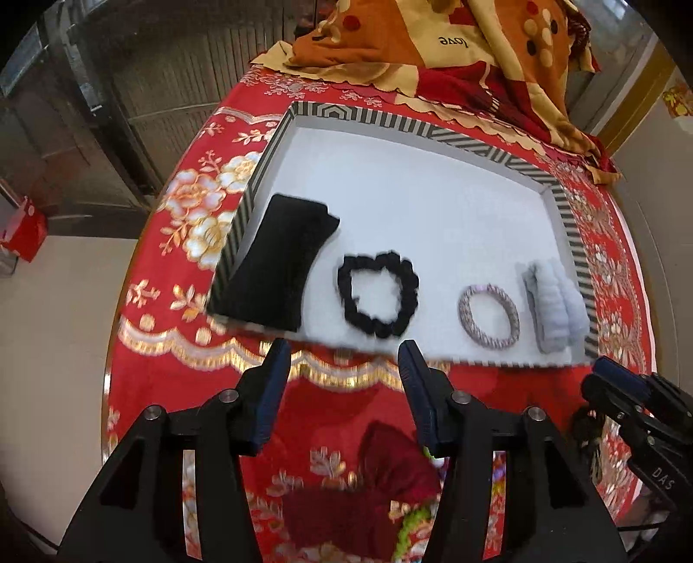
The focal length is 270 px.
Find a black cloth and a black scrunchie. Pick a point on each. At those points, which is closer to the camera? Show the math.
Black cloth: pixel (263, 292), depth ≈ 15.0 cm
Black scrunchie: pixel (400, 268), depth ≈ 19.3 cm
Compare the depths: 15.0 < 19.3
Answer: black cloth
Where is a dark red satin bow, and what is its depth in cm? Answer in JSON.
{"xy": [314, 509], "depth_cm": 12.6}
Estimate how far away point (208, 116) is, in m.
0.648
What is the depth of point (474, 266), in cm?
21.3
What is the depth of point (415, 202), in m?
0.231
